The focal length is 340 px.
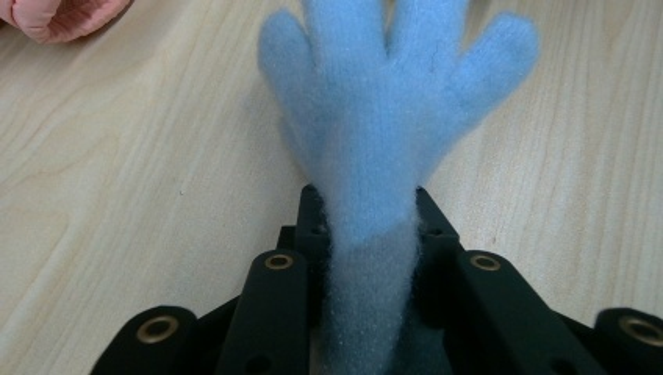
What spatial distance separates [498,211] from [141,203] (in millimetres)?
122

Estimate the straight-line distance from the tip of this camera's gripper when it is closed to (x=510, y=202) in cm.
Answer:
5.2

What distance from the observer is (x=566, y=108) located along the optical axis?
12.8 cm

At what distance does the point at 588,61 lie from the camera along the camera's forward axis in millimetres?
134

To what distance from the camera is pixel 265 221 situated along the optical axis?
115 millimetres

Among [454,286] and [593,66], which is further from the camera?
[593,66]

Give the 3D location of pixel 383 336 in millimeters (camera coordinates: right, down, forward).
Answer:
(12, 33, 75)

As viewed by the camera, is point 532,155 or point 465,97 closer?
point 465,97

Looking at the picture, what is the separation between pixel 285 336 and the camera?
5.3 centimetres

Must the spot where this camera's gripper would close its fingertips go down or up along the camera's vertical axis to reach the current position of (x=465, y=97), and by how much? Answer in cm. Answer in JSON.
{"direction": "up", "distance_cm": 3.3}

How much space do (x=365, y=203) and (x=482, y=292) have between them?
3.1 centimetres

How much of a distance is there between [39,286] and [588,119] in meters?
0.199

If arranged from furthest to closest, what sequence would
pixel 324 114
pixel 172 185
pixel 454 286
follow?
1. pixel 172 185
2. pixel 324 114
3. pixel 454 286

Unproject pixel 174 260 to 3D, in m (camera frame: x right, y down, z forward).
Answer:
(-0.051, 0.024, 0.110)

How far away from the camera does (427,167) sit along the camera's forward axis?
10.1 centimetres

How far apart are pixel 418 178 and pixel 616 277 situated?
7.9 cm

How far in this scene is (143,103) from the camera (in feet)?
0.417

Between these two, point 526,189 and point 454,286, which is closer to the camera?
point 454,286

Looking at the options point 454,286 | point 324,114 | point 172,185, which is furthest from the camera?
point 172,185

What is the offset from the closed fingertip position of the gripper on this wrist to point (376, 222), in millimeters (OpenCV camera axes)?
(1, 1, -34)

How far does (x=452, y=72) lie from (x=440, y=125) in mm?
16

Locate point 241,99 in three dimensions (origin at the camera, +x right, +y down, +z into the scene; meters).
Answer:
(-0.034, -0.034, 0.128)

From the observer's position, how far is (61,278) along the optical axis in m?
0.108

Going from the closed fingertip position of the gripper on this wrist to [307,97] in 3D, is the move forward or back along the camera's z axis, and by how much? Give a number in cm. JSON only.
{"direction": "back", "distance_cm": 2.1}

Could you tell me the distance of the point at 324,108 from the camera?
91 millimetres

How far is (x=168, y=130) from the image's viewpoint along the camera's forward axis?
12.4 cm

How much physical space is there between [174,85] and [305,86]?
66 millimetres
